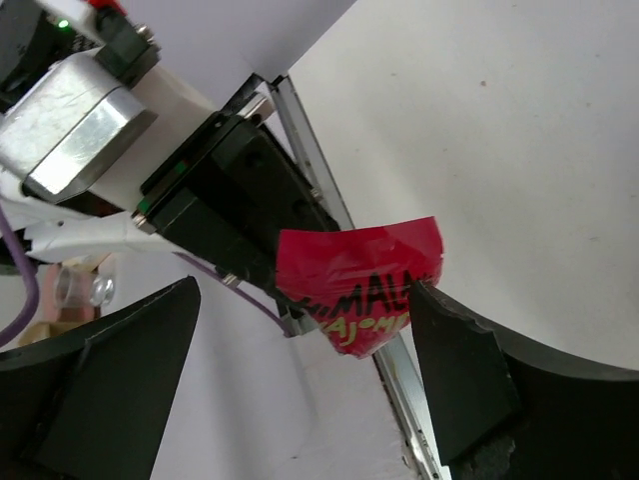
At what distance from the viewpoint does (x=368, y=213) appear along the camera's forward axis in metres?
0.484

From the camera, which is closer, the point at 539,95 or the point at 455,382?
the point at 455,382

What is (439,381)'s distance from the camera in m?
0.114

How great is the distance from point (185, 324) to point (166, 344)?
0.64 inches

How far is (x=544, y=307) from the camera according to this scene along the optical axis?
13.68 inches

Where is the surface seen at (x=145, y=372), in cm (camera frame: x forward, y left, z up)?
(10.5, 4.7, -3.4)

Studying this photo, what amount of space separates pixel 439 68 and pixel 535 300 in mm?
285

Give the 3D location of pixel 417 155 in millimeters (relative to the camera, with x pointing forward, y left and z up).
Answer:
(457, -115, 106)

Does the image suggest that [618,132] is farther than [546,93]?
No

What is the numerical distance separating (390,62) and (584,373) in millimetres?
515

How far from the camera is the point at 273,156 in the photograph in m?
0.166

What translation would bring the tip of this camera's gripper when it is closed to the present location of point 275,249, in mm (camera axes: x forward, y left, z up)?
(35, 15, 15)

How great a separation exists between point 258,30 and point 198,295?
578mm

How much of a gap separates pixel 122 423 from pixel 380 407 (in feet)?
1.225

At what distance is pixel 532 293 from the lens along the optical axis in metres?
0.356

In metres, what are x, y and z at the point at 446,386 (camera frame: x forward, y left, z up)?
(0.108, -0.035, -0.039)

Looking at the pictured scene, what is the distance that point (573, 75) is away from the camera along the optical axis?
0.367 m

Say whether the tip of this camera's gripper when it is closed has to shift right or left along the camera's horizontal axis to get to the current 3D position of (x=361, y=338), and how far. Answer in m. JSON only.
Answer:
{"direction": "right", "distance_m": 0.025}

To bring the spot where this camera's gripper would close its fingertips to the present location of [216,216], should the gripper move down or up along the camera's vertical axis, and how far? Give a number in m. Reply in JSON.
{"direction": "up", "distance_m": 0.029}

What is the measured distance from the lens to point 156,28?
1.810 feet

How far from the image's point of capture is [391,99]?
0.494m

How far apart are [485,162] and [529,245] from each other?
0.322ft

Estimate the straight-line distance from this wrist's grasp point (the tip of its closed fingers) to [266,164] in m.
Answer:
0.056

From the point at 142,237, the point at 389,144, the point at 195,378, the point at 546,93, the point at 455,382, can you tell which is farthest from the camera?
the point at 195,378

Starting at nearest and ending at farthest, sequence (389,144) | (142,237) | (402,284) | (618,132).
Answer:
(402,284)
(618,132)
(142,237)
(389,144)

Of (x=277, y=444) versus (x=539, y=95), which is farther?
(x=277, y=444)

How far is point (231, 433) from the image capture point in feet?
1.848
